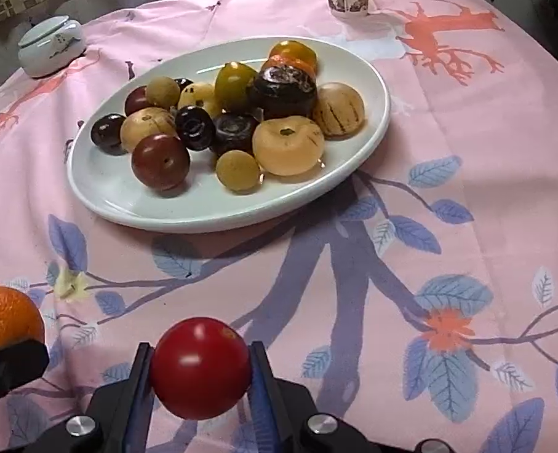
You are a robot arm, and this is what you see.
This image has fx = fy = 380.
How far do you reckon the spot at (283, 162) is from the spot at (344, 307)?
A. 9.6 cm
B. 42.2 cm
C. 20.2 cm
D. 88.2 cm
A.
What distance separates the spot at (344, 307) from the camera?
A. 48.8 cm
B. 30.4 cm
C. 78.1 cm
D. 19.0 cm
D.
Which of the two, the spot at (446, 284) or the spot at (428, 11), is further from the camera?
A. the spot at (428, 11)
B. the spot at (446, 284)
A.
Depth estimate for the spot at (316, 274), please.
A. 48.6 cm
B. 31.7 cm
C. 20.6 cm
C.
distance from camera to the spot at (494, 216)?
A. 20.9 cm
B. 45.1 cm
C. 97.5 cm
A.
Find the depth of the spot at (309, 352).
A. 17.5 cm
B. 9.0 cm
A.
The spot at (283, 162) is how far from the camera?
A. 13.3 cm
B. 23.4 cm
B.
